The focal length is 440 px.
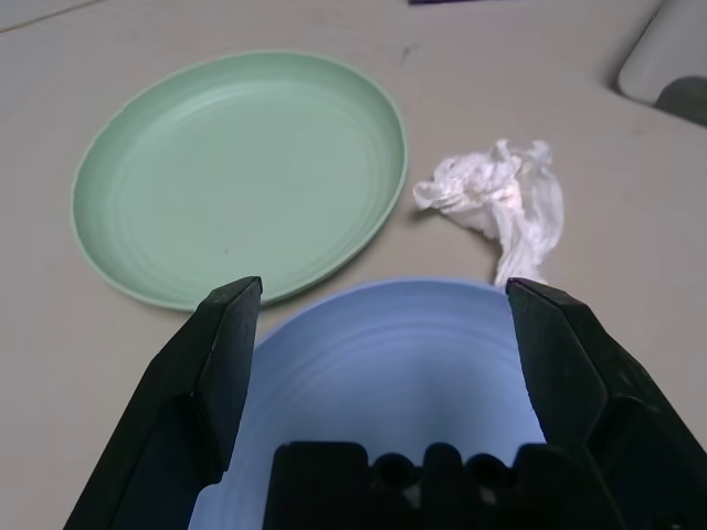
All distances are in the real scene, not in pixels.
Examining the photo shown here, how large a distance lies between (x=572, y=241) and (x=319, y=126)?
0.166 m

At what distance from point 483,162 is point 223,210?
0.496 ft

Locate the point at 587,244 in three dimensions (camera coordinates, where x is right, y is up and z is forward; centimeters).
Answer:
(12.5, 1.1, 23.1)

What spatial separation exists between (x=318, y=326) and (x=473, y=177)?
11.1cm

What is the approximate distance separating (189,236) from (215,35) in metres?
0.205

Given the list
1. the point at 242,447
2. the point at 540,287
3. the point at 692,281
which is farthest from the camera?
the point at 692,281

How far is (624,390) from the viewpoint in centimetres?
7.6

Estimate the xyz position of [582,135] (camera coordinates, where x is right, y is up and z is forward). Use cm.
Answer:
(14.3, 8.2, 26.9)

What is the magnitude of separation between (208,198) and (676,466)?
254 millimetres

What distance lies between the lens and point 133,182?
274mm

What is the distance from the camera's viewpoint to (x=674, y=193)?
0.241m

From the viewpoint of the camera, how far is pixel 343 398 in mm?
199

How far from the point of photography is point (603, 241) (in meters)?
0.230

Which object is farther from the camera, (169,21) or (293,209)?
(169,21)

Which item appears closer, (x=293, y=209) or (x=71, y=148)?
(x=293, y=209)

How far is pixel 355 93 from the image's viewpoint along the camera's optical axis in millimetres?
276

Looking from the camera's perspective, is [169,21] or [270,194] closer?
[270,194]

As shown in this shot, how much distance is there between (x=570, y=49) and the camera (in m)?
0.310

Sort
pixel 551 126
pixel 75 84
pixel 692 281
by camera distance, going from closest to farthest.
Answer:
pixel 692 281 → pixel 551 126 → pixel 75 84

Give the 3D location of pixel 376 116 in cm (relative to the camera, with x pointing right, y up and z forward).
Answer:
(1.4, 9.2, 26.6)

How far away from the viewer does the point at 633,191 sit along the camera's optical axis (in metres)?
0.244

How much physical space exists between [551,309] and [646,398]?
0.028 meters

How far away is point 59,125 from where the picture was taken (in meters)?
0.320
